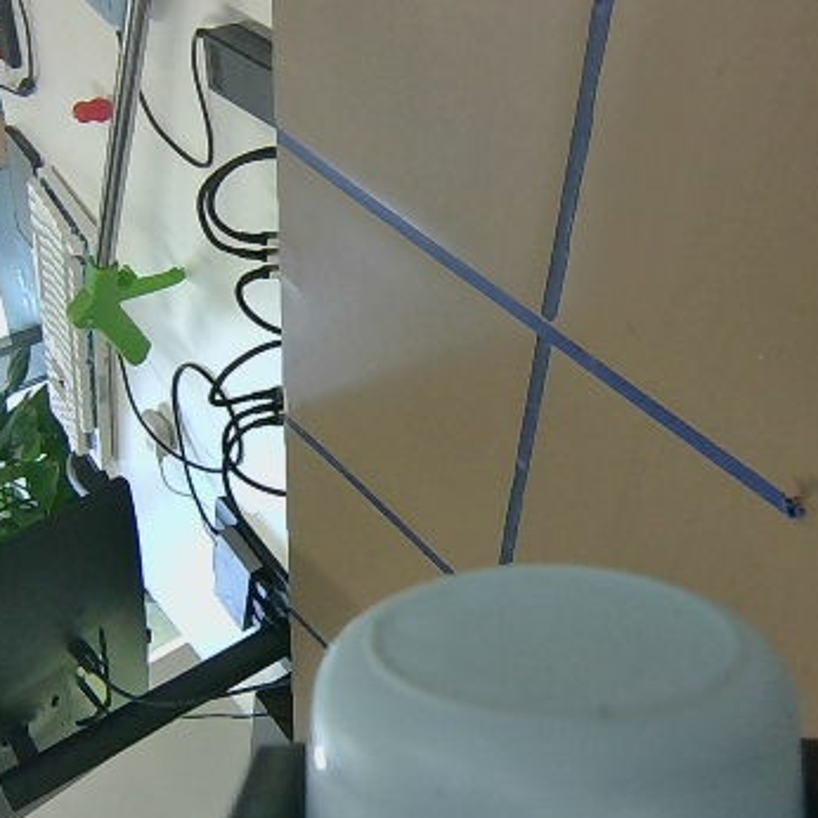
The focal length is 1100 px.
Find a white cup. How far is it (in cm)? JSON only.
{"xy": [559, 774], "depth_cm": 10.6}
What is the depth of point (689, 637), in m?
0.127
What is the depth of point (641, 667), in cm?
11.9
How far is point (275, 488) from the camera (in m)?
0.951
